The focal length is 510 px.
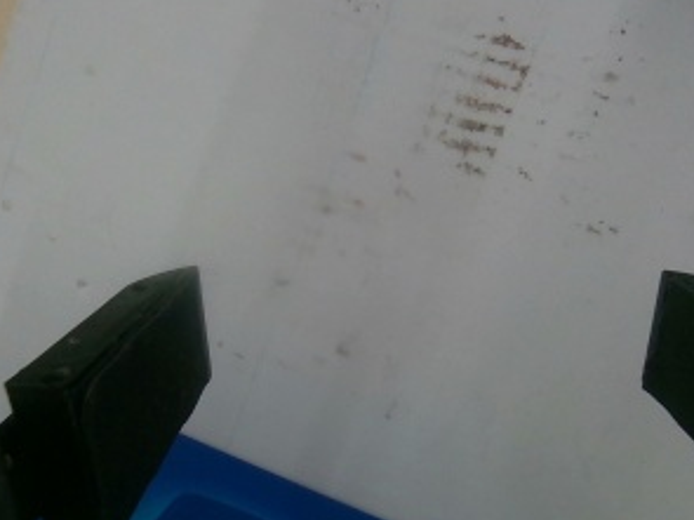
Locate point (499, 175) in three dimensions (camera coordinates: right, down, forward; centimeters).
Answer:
(7.8, -4.3, 25.8)

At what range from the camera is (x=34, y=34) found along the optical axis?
295 mm

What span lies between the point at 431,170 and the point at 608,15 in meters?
0.115

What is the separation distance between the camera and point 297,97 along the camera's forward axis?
0.273 metres

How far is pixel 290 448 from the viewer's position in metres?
0.286

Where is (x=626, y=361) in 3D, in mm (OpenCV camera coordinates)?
(143, 52, 253)

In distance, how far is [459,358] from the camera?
267 mm

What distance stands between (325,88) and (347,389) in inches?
6.35

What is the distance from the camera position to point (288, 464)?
0.287 m

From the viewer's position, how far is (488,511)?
270 mm

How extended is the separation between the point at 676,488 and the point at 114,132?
356 millimetres

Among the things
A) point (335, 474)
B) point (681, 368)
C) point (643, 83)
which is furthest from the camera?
point (335, 474)

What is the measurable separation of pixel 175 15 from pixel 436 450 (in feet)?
0.900

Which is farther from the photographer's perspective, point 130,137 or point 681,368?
point 130,137

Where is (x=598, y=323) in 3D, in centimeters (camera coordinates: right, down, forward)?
(12.9, 3.3, 25.4)

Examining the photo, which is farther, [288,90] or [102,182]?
[102,182]

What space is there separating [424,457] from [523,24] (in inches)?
9.10

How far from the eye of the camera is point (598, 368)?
0.256 meters

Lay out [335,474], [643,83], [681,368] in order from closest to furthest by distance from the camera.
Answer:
1. [681,368]
2. [643,83]
3. [335,474]

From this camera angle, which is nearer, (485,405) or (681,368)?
(681,368)

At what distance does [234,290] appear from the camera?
0.285 meters

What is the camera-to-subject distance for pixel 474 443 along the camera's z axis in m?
0.269

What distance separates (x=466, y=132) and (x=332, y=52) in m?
0.082
